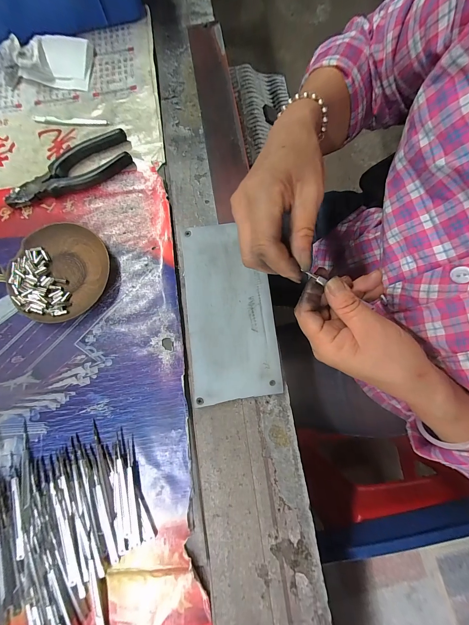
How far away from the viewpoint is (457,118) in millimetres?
187

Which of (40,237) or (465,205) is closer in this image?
(465,205)

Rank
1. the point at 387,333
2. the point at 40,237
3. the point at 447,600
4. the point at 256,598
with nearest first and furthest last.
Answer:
the point at 387,333
the point at 256,598
the point at 40,237
the point at 447,600

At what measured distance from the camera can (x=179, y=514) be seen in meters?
0.244

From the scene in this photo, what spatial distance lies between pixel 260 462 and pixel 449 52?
1.174 feet

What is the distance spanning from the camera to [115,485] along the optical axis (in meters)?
0.246

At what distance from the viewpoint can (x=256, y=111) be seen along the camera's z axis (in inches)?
38.73

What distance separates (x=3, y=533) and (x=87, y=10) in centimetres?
62.2

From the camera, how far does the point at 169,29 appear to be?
1.203ft

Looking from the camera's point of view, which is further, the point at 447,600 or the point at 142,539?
the point at 447,600

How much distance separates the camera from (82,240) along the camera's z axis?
29.6 cm

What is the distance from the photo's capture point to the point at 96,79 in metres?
0.352

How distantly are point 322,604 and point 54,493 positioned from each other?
0.895 feet

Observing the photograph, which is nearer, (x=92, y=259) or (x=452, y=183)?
(x=452, y=183)

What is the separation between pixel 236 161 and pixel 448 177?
0.724 ft

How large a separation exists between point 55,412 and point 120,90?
1.395 feet

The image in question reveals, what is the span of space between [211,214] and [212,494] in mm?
309

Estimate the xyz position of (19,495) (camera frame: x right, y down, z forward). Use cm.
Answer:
(-21.1, 18.0, 24.0)

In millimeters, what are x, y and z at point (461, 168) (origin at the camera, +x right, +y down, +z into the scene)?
(166, -105, 191)

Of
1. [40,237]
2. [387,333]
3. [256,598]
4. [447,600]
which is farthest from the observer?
[447,600]

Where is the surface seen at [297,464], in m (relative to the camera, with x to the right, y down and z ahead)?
(0.062, 0.154, 0.255)

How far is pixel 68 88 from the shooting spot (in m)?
0.347

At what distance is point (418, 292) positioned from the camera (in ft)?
0.809
